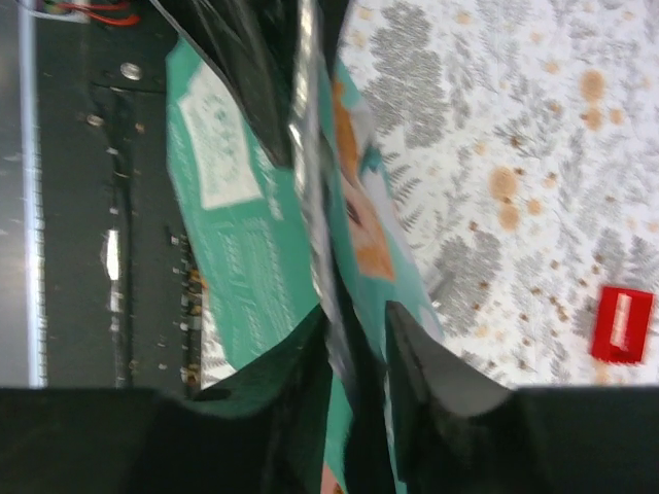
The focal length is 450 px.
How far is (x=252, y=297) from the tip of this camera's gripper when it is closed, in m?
0.09

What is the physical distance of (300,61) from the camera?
0.10 m

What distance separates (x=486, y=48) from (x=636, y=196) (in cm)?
29.7

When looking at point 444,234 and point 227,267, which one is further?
point 444,234

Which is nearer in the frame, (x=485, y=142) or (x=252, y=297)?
(x=252, y=297)

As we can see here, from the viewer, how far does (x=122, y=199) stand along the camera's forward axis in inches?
16.45

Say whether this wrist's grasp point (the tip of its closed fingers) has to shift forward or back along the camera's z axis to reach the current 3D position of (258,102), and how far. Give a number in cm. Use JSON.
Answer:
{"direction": "back", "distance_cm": 3.3}

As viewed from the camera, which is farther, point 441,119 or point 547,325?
point 547,325

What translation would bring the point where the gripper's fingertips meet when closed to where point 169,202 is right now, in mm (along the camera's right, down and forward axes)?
(-159, -62, 280)

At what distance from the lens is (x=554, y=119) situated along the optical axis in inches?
20.96

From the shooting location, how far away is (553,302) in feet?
1.82

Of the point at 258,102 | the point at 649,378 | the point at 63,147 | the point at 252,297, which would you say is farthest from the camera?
the point at 649,378

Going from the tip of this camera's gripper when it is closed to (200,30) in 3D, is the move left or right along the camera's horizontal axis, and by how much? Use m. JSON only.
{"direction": "left", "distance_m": 0.044}

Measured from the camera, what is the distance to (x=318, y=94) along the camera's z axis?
106 millimetres

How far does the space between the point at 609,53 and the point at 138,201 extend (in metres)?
0.59

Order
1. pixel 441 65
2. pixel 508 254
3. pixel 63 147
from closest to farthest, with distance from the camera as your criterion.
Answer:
1. pixel 63 147
2. pixel 441 65
3. pixel 508 254

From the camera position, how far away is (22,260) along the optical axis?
402 millimetres

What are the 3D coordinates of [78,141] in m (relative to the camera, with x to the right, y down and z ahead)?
(-0.219, -0.092, 0.405)

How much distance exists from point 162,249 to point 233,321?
0.21 meters

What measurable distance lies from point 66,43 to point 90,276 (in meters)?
0.20

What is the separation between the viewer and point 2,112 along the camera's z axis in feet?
1.28

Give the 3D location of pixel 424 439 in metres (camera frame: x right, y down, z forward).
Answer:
(0.015, 0.031, 0.069)

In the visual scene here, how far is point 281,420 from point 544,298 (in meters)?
0.56

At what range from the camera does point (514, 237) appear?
20.94 inches

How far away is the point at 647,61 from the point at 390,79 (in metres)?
0.37

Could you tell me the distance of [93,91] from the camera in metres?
0.40

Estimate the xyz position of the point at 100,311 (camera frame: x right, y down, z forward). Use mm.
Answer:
(-209, 59, 421)
